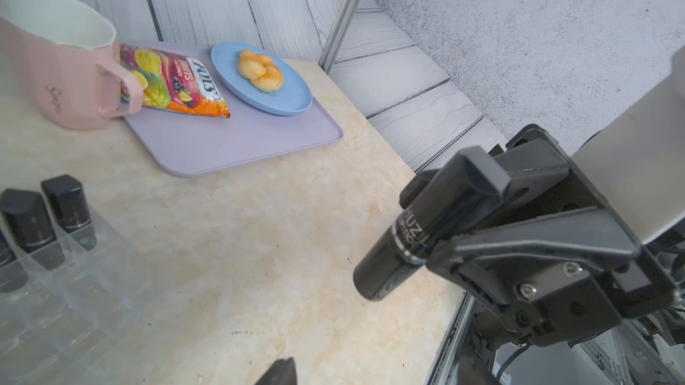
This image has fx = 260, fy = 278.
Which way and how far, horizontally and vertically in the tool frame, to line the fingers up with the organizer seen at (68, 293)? left by 26.5 centimeters / down by 7.0 centimeters
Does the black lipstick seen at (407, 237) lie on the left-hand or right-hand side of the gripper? right
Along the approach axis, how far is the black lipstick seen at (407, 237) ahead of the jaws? 2.1 centimeters
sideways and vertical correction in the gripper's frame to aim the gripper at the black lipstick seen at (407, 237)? right by 1.4 centimeters / up by 3.8 centimeters
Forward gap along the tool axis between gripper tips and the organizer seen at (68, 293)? 11.4 centimeters
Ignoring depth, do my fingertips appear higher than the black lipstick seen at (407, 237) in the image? no
